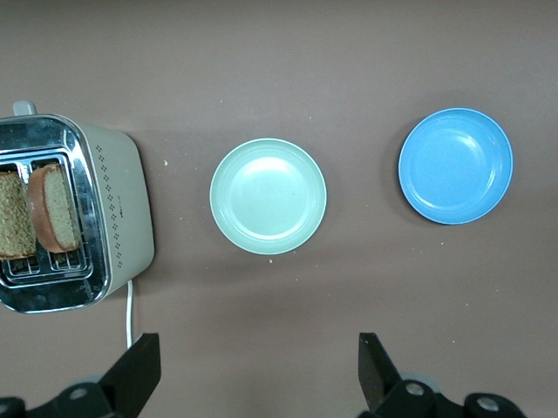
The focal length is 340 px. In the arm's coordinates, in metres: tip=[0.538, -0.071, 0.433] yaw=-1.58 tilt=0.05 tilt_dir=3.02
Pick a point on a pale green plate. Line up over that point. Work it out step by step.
Pale green plate: pixel (268, 196)
Where the gripper would land: (277, 214)
Error right in the image ≈ -0.015 m
Error up in the image ≈ 0.032 m
Image right, in the arm's axes = (cos(yaw), sin(yaw)) = (cos(-1.58), sin(-1.58)) = (-0.009, -1.000)
Image up, in the arm's axes = (-sin(yaw), cos(yaw)) = (1.000, -0.009)
Move = error right * image right + error up * image up = -0.015 * (-0.009, -1.000) + 0.032 * (1.000, -0.009) = (0.032, 0.015) m
Target = tip + move = (0.538, -0.071) + (0.032, 0.015) = (0.570, -0.056) m
Distance to move = sqrt(0.032^2 + 0.015^2) = 0.035 m
Lined up already (within 0.02 m)? 0.035 >= 0.02, so no
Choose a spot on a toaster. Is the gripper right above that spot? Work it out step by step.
Toaster: pixel (119, 209)
Where the gripper would land: (277, 214)
Error right in the image ≈ -0.217 m
Error up in the image ≈ 0.029 m
Image right, in the arm's axes = (cos(yaw), sin(yaw)) = (cos(-1.58), sin(-1.58)) = (-0.009, -1.000)
Image up, in the arm's axes = (-sin(yaw), cos(yaw)) = (1.000, -0.009)
Move = error right * image right + error up * image up = -0.217 * (-0.009, -1.000) + 0.029 * (1.000, -0.009) = (0.031, 0.217) m
Target = tip + move = (0.538, -0.071) + (0.031, 0.217) = (0.569, 0.146) m
Distance to move = sqrt(0.031^2 + 0.217^2) = 0.219 m
Lined up (within 0.02 m)? 0.219 >= 0.02, so no
